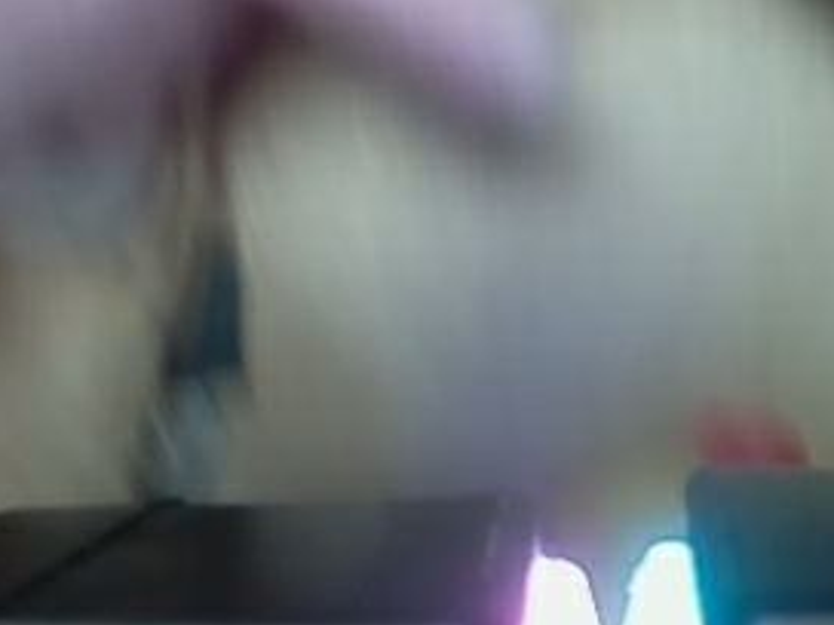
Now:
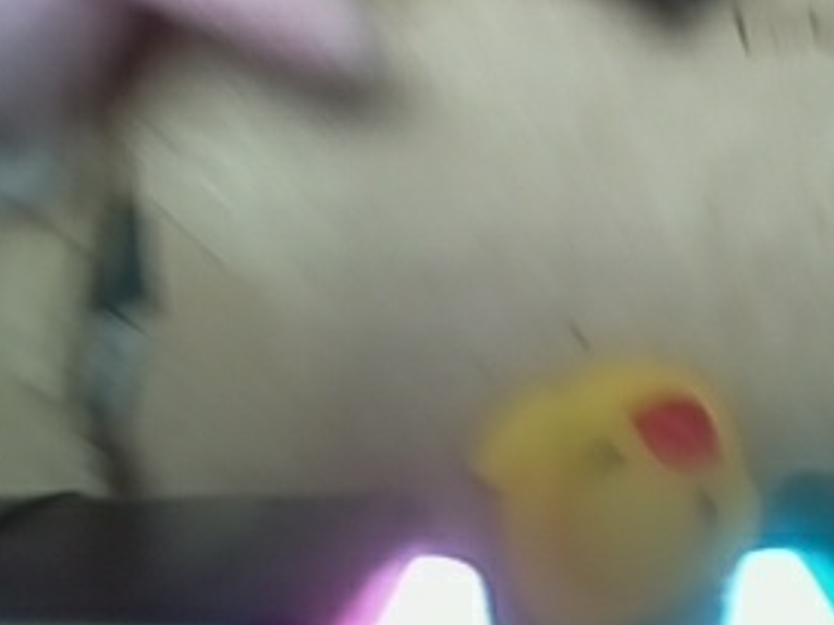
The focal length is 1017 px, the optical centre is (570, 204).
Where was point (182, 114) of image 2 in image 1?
[297, 144]
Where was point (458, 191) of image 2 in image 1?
[631, 271]
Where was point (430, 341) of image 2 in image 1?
[579, 460]
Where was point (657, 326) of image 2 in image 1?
out of view
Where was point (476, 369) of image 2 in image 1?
[634, 501]
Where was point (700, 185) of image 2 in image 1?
out of view
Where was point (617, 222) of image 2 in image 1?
[833, 328]
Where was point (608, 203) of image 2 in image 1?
[823, 304]
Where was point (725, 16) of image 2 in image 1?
out of view
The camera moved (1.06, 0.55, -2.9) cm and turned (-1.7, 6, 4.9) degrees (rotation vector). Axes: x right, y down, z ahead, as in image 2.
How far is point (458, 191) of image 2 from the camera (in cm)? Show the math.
Match in image 1: (631, 271)
Lens distortion: small
Without the rotation = (631, 271) rotated by (1.7, -6, -4.9) degrees = (529, 240)
Disparity in x = 529 - 458 = 71 px
Pixels from centre = 529 - 570 = -41 px
Depth = (focal length * move right - pixels from centre * move ahead) / disparity = (1017 * 1.06 - (-41) * (-2.9)) / 71 = (1078.02 - 118.9) / 71 = 959.12 / 71 = 13.5 cm
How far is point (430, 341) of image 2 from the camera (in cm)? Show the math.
Match in image 1: (579, 460)
Lens distortion: small
Without the rotation = (579, 460) rotated by (1.7, -6, -4.9) degrees = (493, 432)
Disparity in y = 432 - 341 = 91 px
Pixels from centre = 432 - 204 = 228 px
Depth = (focal length * move down - pixels from centre * move ahead) / disparity = (1017 * 0.55 - 228 * (-2.9)) / 91 = (559.35 - (-661.2)) / 91 = 1220.55 / 91 = 13.4 cm
